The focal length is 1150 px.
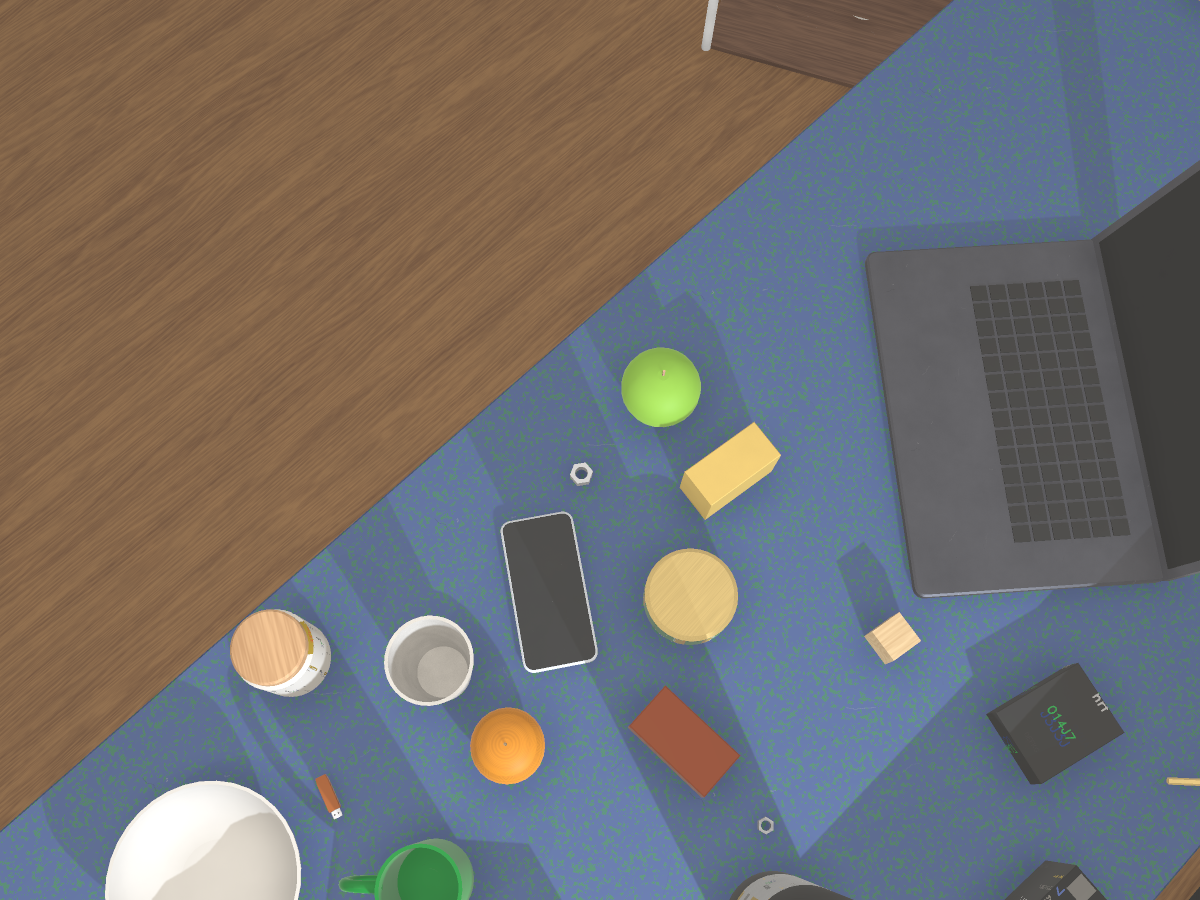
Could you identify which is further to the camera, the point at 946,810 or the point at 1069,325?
the point at 1069,325

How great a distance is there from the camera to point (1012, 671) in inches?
41.95

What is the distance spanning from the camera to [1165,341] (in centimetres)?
107.7

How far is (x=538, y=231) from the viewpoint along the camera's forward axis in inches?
79.40

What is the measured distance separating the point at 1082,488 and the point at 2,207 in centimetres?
181.8

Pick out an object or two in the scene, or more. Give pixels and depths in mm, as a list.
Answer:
- phone (548, 592): 1072 mm
- plug (329, 796): 1019 mm

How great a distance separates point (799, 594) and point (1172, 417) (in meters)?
0.381

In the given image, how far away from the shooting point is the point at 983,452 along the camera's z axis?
43.80 inches

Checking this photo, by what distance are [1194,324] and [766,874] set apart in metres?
0.620

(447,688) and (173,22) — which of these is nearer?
(447,688)

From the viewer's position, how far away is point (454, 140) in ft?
6.776

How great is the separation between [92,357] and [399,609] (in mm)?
1133

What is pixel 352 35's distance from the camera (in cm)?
212.4

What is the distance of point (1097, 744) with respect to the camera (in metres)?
1.021

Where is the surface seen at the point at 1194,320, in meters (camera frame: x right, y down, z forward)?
(0.536, -0.117, 1.042)

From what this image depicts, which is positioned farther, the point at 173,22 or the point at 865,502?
the point at 173,22

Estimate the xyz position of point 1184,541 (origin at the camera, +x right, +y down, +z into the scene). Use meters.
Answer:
(0.533, 0.083, 1.053)

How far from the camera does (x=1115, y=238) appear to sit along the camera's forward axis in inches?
45.04
